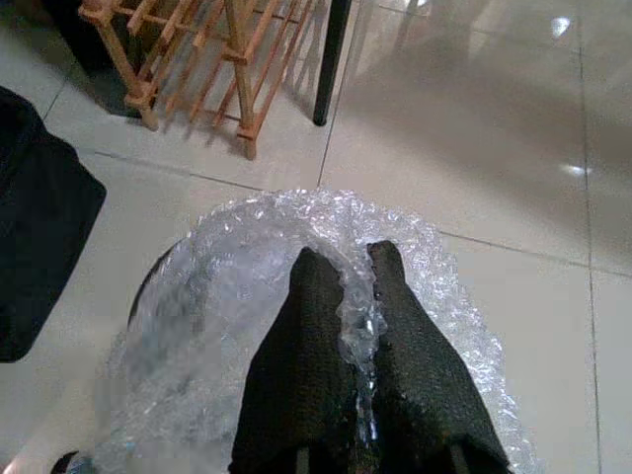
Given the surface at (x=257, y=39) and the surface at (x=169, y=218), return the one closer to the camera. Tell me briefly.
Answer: It's the surface at (x=257, y=39).
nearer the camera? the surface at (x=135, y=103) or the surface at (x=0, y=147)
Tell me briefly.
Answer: The surface at (x=0, y=147).
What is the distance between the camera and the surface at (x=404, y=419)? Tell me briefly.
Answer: Roughly 5.7 cm from the viewpoint.
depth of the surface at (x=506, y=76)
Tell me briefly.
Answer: About 89.6 cm from the camera.
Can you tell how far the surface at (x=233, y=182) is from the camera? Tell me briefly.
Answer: 75.2 cm from the camera.
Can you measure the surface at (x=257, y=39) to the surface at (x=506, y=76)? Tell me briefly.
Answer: Close to 62.5 cm.
